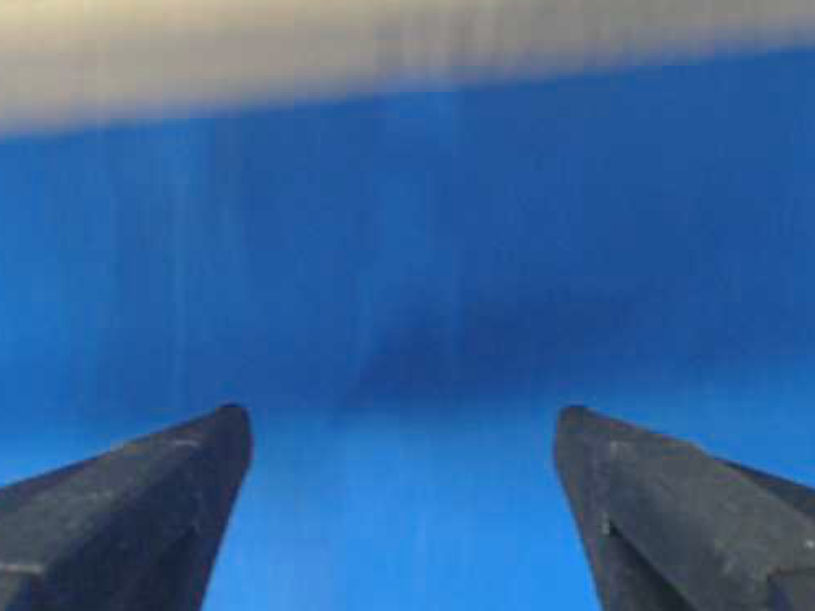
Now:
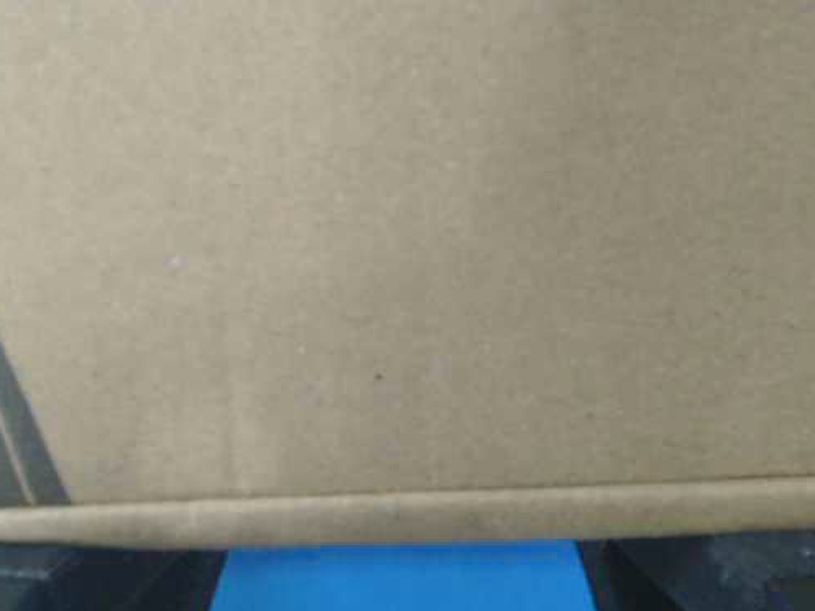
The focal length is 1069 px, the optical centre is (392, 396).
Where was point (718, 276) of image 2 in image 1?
out of view
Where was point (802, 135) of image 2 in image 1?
out of view
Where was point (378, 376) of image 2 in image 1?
out of view
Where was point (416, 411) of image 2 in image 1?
out of view
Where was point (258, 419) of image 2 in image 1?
out of view
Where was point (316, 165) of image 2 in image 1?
out of view
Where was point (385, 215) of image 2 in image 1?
out of view
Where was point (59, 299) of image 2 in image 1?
out of view
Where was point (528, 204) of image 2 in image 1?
out of view
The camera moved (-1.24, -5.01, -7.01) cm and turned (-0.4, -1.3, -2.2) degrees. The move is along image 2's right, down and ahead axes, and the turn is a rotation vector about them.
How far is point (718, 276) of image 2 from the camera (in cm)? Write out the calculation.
Same point in image 1: out of view, so can't triangulate
Estimated depth ≈ 8.7 cm
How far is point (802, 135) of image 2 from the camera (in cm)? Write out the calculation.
Same point in image 1: out of view, so can't triangulate
Estimated depth ≈ 8.2 cm
